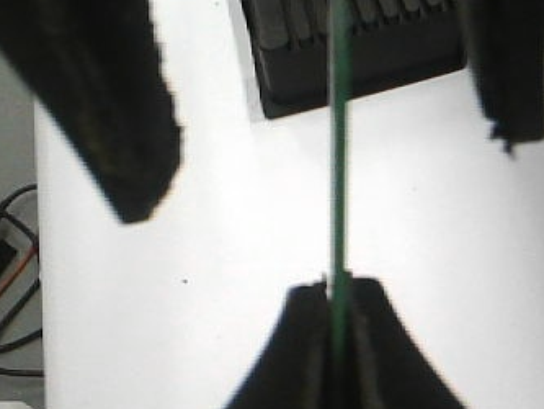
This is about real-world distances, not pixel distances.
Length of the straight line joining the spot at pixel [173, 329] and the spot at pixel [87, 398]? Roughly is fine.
4 cm.
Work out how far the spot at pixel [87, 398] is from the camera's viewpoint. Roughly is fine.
32 cm.
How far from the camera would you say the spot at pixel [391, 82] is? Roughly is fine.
35 cm.
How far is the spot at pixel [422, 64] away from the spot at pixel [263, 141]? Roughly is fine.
8 cm.
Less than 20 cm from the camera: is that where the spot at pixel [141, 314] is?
No.
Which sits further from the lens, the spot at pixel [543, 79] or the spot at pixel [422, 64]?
The spot at pixel [422, 64].
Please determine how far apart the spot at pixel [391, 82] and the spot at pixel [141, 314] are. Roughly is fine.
14 cm.
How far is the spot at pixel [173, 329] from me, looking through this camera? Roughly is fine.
32 cm.
